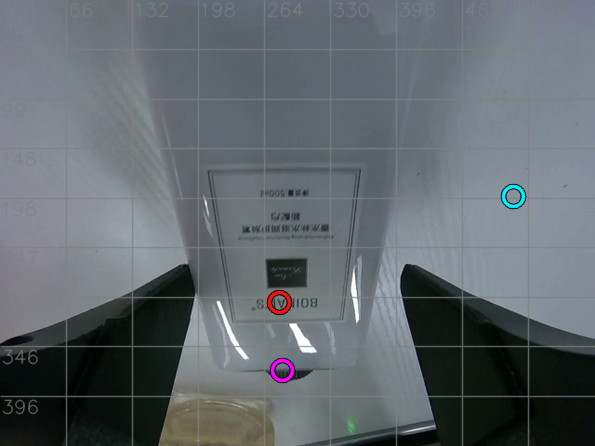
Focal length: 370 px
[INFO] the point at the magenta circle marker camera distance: 18 cm
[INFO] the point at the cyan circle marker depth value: 17 cm
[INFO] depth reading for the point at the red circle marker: 15 cm
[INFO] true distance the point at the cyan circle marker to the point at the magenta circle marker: 14 cm
